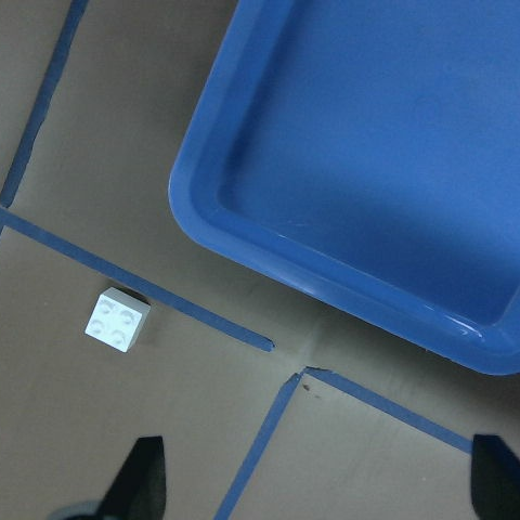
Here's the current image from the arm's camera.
- The tray located at (412,161) within 500 millimetres of the fingers' ends?
A. No
B. Yes
- B. Yes
